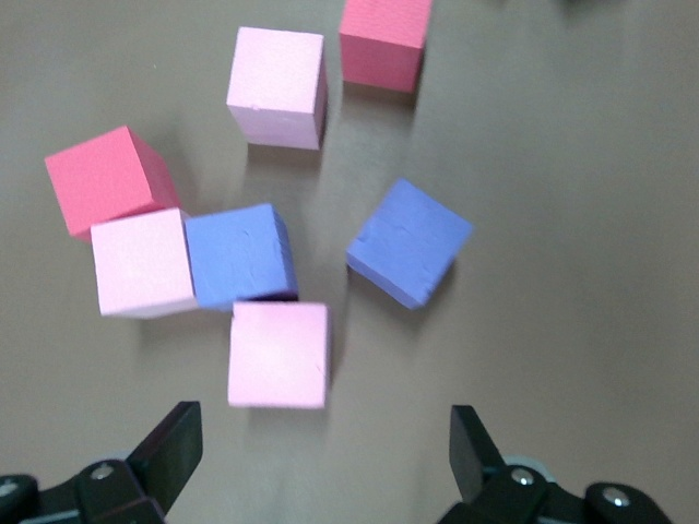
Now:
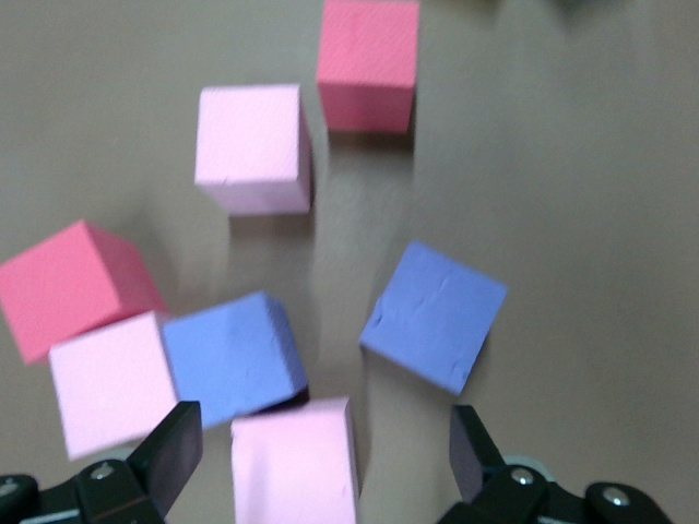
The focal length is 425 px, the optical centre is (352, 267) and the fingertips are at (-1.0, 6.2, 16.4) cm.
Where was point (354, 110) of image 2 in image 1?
[368, 66]
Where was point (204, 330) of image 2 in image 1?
[219, 227]
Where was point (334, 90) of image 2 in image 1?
[353, 43]
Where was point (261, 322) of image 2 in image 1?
[267, 227]
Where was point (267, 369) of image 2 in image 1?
[267, 265]
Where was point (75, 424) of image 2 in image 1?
[108, 288]
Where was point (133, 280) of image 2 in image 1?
[162, 184]
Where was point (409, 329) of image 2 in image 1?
[389, 248]
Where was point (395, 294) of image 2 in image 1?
[381, 218]
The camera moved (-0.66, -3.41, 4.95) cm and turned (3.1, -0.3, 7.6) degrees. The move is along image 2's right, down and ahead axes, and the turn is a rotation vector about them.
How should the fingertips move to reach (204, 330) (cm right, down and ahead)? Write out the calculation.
Match in image 1: (219, 227)
Lens distortion: small
With the camera's turn undone = (219, 227) rotated by (-3.1, 0.3, -7.6) degrees = (219, 268)
Shift in y = 268 − 330 = -62 px
Pixels from centre = 268 − 267 = 1 px
Depth = (focal length × move down − pixels from centre × move ahead) ÷ shift = (425 × (-3.41) − 1 × 4.95) ÷ (-62) = (-1449.25 − 4.95) ÷ (-62) = -1454.2 ÷ (-62) = 23.5 cm
Right of the camera = (x − centre x) × depth ÷ focal length = (204 − 352) × 23.5 ÷ 425 = -8.2 cm
Down from the camera = (y − centre y) × depth ÷ focal length = (330 − 267) × 23.5 ÷ 425 = 3.5 cm
From the fingertips = (right, down, depth) − fingertips = (-8.2, 3.5, 23.5) − (-1.0, 6.2, 16.4) = (-7.2, -2.7, 7.1) cm
Would closing now pinch that exact spot? no
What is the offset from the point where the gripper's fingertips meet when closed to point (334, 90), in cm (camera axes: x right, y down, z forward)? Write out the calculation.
Match in image 1: (353, 43)
Lens distortion: small, but there's too little parallax to triangulate reliably
Depth by eye ≈ 26.3 cm
Right of the camera = (x − centre x) × depth ÷ focal length = (334 − 352) × 26.3 ÷ 425 = -1.1 cm
Down from the camera = (y − centre y) × depth ÷ focal length = (90 − 267) × 26.3 ÷ 425 = -11.0 cm
From the fingertips = (right, down, depth) − fingertips = (-1.1, -11.0, 26.3) − (-1.0, 6.2, 16.4) = (-0.1, -17.2, 9.9) cm
Would closing now pinch that exact spot? no
